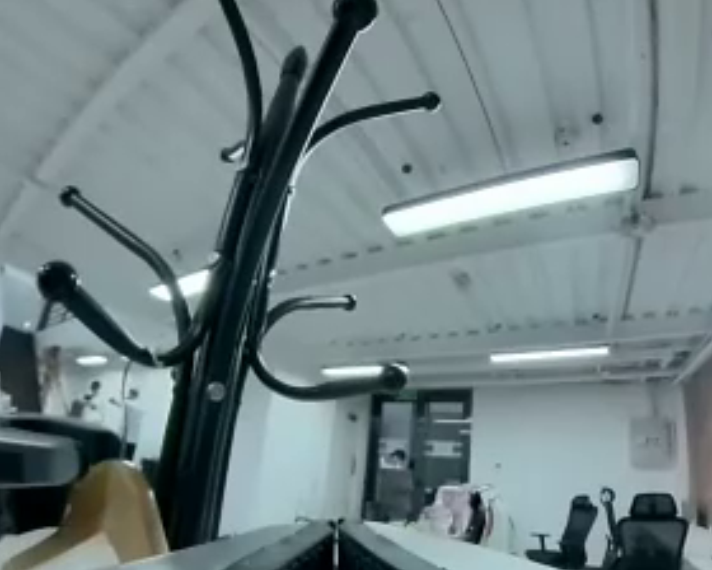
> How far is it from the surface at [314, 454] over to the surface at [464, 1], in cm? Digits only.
476.3
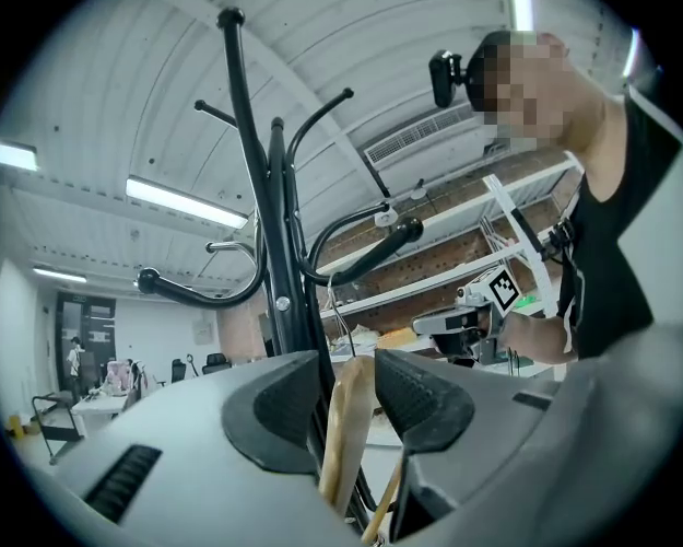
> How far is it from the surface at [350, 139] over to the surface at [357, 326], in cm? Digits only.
198.5
